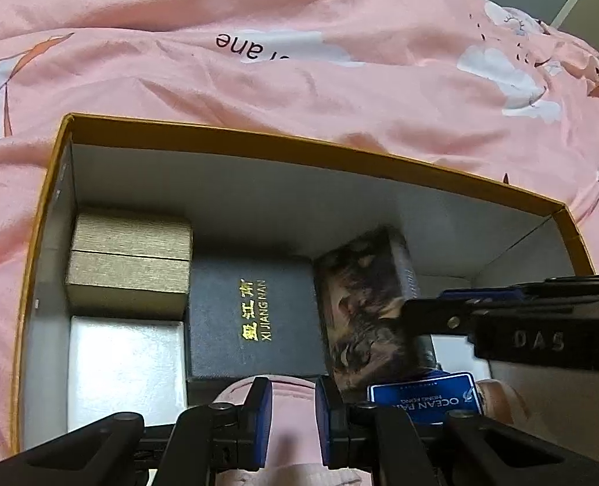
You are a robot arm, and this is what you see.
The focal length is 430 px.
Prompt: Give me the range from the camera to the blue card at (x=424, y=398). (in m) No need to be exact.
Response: The depth is 0.21 metres.

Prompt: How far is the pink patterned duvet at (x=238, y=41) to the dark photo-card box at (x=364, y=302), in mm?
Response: Straight line: 293 millimetres.

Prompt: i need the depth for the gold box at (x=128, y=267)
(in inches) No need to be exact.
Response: That's 7 inches.

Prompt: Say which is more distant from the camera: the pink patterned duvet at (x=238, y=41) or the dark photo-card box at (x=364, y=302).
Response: The pink patterned duvet is farther.

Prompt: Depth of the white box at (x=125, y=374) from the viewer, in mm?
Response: Its depth is about 188 millimetres.

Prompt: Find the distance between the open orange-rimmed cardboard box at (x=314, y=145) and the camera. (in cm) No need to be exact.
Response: Depth: 19 centimetres.

